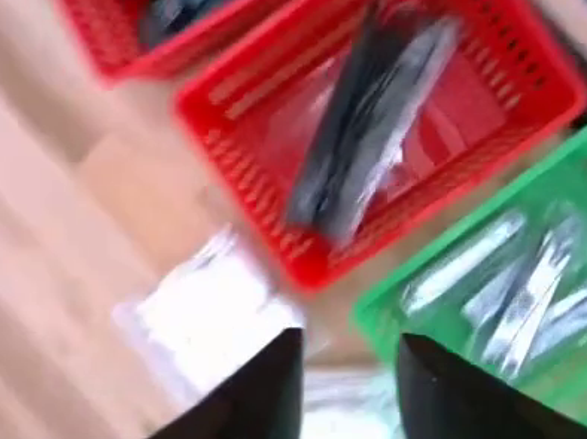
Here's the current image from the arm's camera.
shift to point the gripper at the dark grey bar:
20 millimeters right and 40 millimeters up
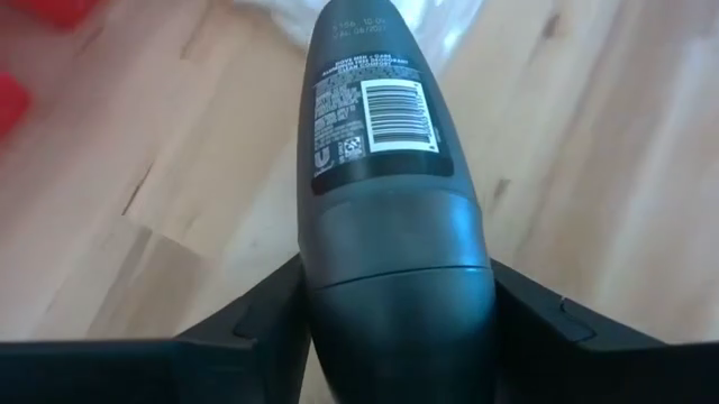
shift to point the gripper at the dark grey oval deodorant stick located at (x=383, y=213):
5 millimeters left and 27 millimeters up
